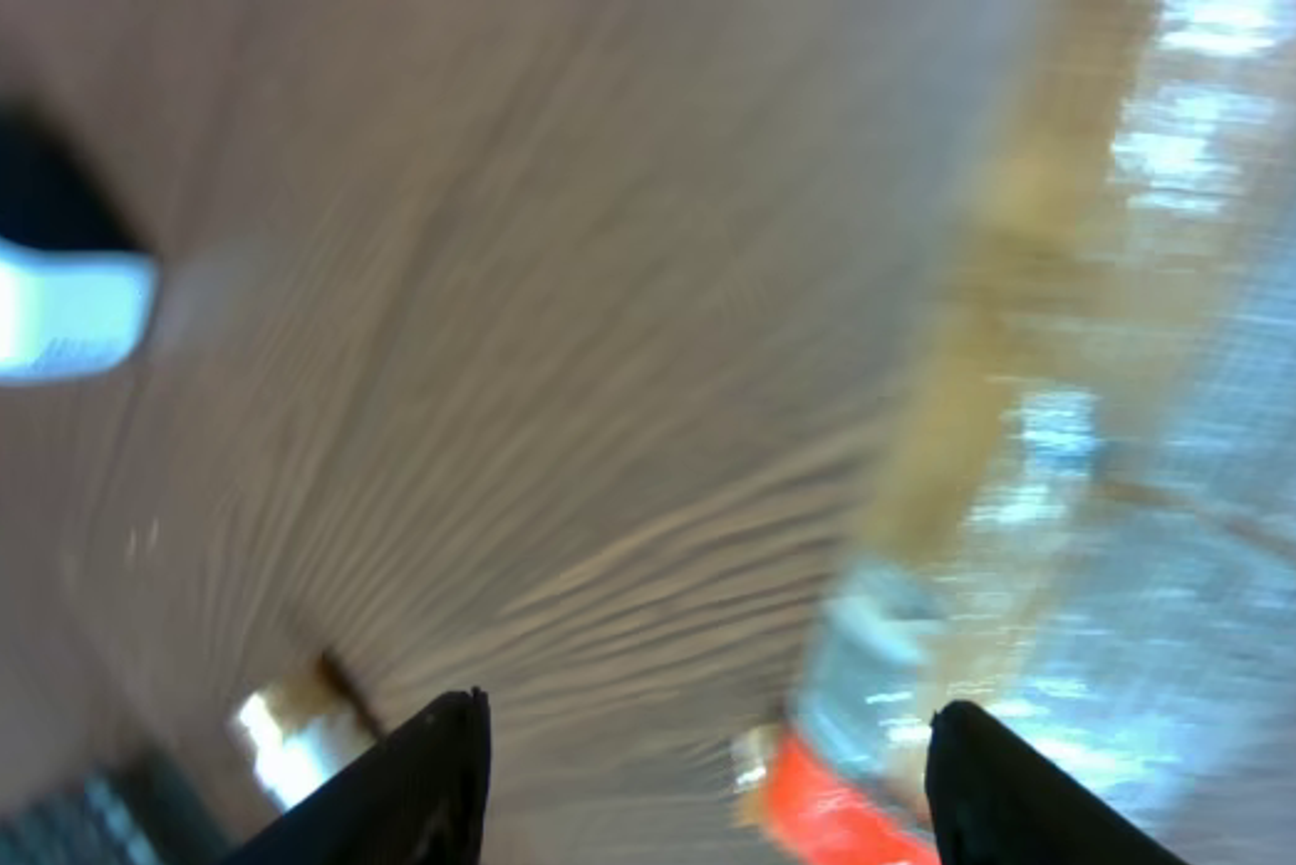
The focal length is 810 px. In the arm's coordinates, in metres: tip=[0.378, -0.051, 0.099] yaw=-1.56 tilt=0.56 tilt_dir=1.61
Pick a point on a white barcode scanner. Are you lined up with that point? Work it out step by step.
White barcode scanner: at (38, 271)
Where the gripper would land: (976, 425)
Offset right in the picture ~ -0.386 m
Offset up in the picture ~ -0.009 m (as if seen from straight overhead; perspective puts the point's pixel above the landing spot)
Picture right, in the arm's axes = (cos(yaw), sin(yaw)) = (cos(-1.56), sin(-1.56)) = (0.011, -1.000)
Picture up, in the arm's axes = (-sin(yaw), cos(yaw)) = (1.000, 0.011)
Move = offset right * picture right + offset up * picture up = -0.386 * (0.011, -1.000) + (-0.009) * (1.000, 0.011) = (-0.013, 0.386) m
Goal = tip + move = (0.378, -0.051) + (-0.013, 0.386) = (0.365, 0.335) m
Length of the move = sqrt((-0.013)**2 + 0.386**2) = 0.386 m
Lined up (within 0.02 m)? 0.386 >= 0.02, so no
